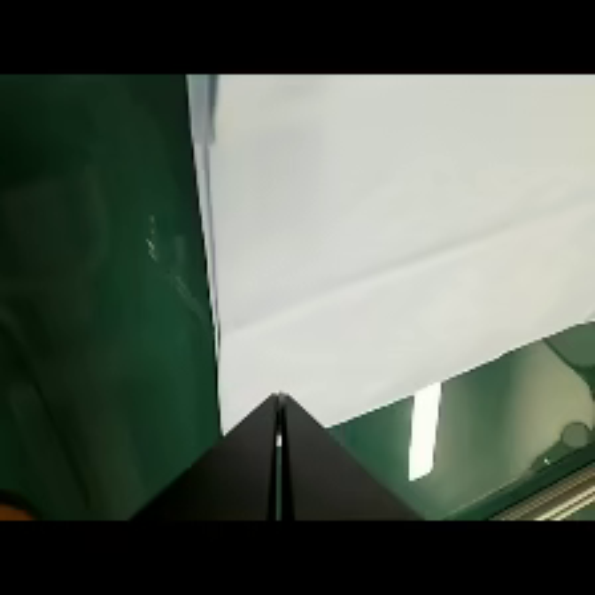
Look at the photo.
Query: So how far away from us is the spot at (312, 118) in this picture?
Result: 25.7 cm
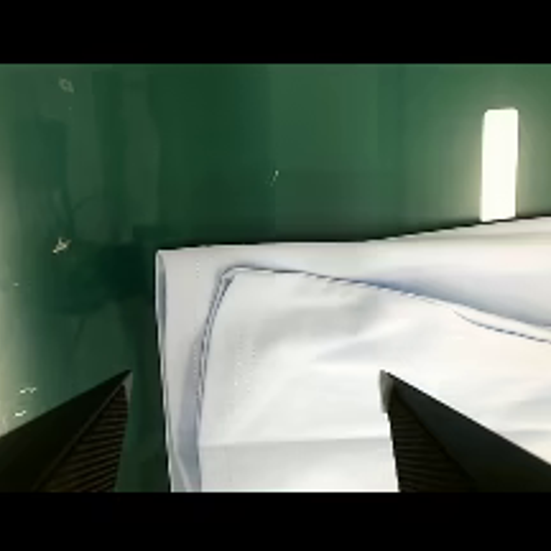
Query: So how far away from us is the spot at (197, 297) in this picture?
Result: 27.3 cm
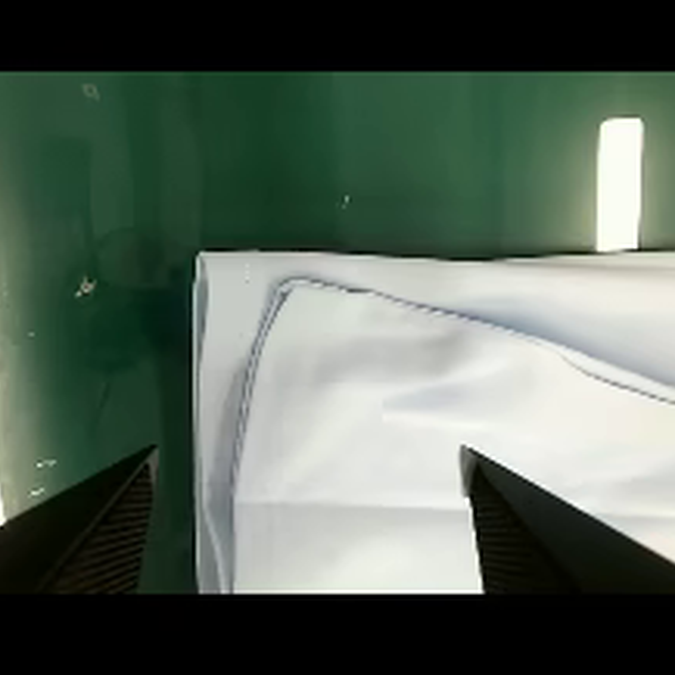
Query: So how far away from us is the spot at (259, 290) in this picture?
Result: 26.9 cm
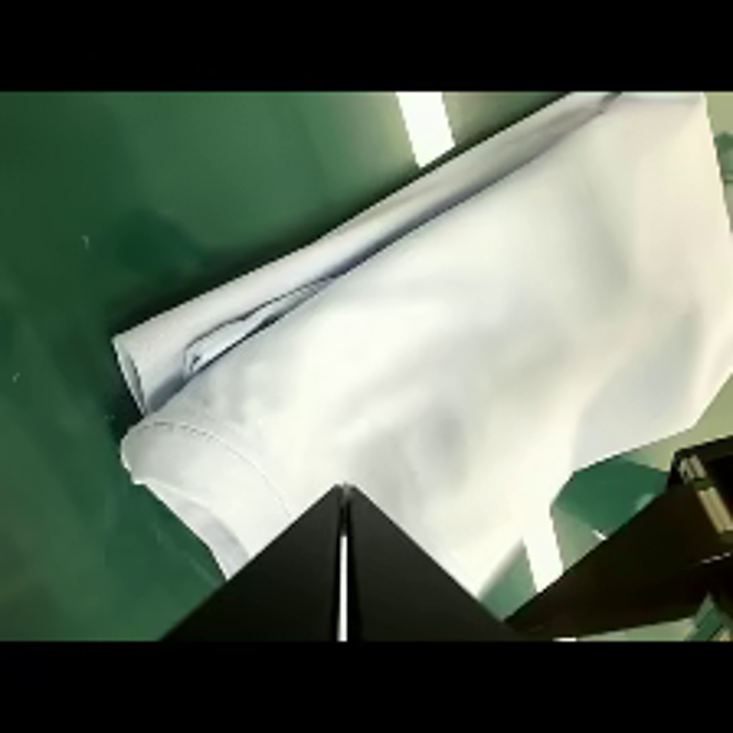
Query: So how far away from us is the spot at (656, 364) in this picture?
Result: 44.5 cm
